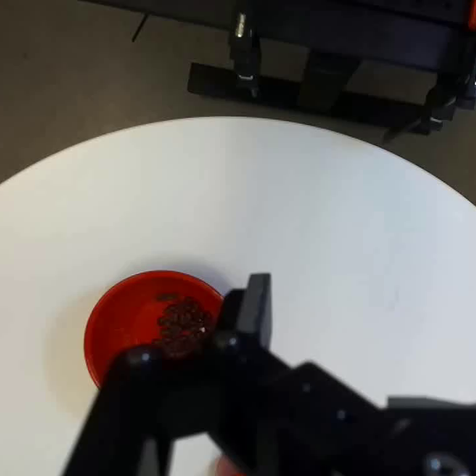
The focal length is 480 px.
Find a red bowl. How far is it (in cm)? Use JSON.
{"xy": [123, 328], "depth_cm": 53.0}
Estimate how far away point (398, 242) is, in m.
0.57
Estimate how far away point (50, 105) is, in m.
1.32
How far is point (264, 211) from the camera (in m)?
0.56
